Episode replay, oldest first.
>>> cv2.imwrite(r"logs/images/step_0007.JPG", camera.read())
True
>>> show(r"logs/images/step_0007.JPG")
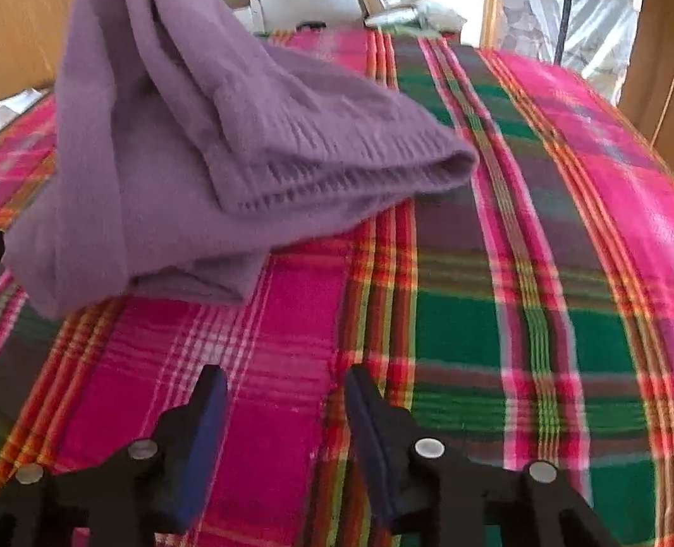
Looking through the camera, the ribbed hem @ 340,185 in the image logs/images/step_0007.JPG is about 6.7 inches away.
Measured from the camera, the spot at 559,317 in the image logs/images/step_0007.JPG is 6.6 inches away.
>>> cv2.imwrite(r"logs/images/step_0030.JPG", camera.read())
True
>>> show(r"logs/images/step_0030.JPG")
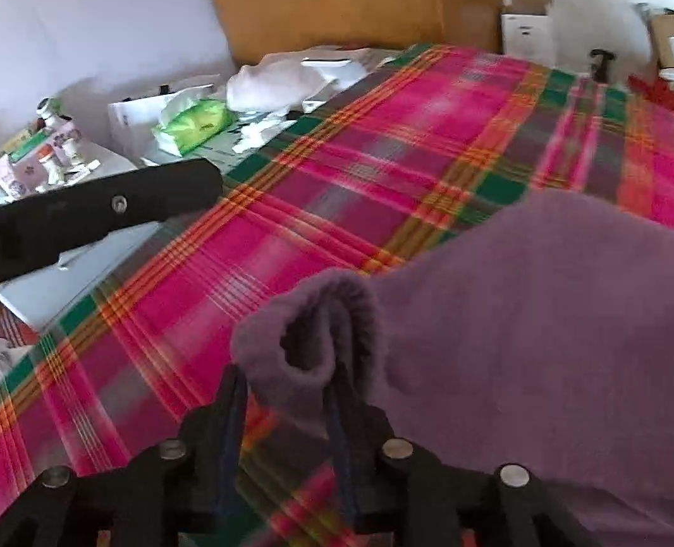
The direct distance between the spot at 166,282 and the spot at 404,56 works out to 16.4 inches.
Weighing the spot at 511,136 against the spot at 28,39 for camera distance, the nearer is the spot at 511,136.
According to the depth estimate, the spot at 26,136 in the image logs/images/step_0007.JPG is 11.9 inches from the camera.
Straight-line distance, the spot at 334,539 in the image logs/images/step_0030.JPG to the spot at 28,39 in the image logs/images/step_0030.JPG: 49.7 inches.
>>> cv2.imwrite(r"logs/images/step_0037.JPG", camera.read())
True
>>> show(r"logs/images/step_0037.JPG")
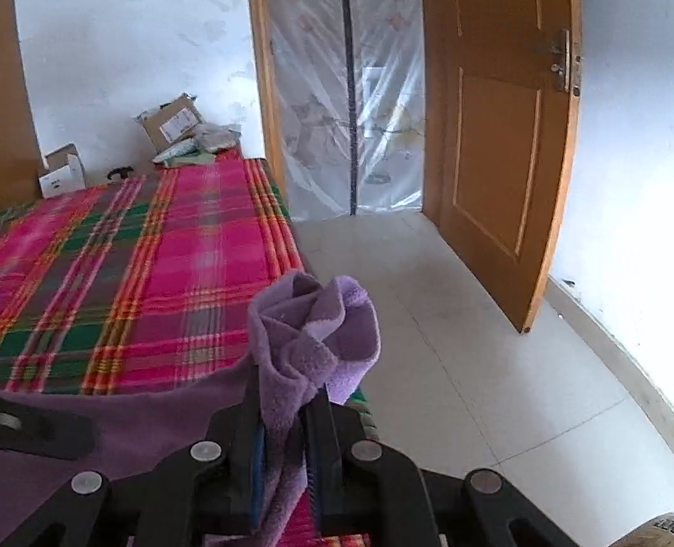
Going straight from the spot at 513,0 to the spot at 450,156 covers 32.7 inches.
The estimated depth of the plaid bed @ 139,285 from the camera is 12.8 inches.
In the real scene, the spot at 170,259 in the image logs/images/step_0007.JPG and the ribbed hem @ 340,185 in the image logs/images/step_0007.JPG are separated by 3.2 inches, point to point.
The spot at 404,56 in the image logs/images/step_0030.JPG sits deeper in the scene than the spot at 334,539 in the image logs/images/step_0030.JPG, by 12.5 inches.
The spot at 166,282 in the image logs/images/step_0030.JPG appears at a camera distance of 10.5 inches.
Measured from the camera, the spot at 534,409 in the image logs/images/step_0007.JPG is 5.4 inches away.
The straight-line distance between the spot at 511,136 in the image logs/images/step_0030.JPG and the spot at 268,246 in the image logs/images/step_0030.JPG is 9.0 inches.
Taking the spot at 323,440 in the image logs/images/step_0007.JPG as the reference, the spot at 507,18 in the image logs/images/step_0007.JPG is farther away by 44.8 inches.
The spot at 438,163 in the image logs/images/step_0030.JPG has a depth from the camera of 11.5 inches.
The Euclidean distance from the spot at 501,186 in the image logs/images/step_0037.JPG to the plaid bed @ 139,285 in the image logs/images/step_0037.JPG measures 51.5 inches.
